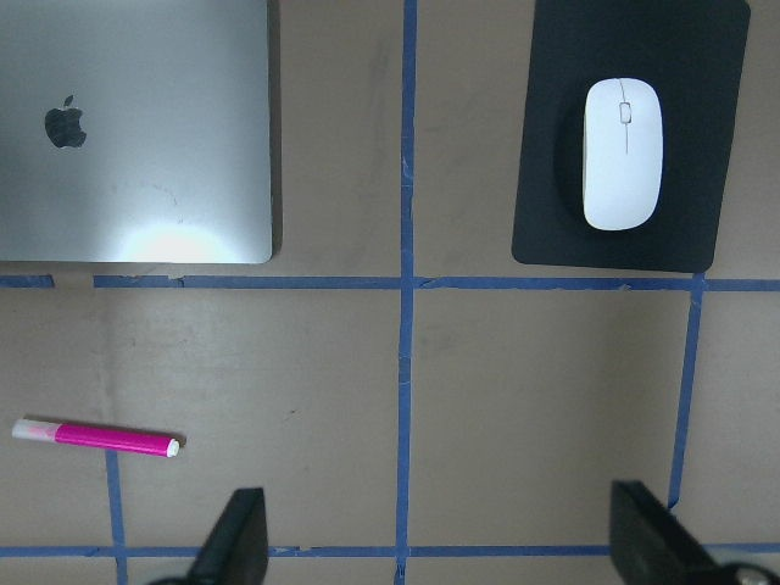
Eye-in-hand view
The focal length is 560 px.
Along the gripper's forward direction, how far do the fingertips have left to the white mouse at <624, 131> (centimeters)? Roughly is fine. Estimated 27 centimeters.
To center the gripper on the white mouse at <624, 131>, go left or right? Easy: right.
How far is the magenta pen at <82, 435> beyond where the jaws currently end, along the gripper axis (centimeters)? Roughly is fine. That'd be 30 centimeters.
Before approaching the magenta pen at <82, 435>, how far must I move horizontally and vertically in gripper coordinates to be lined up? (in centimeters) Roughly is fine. The gripper should go 27 centimeters left and 9 centimeters down.
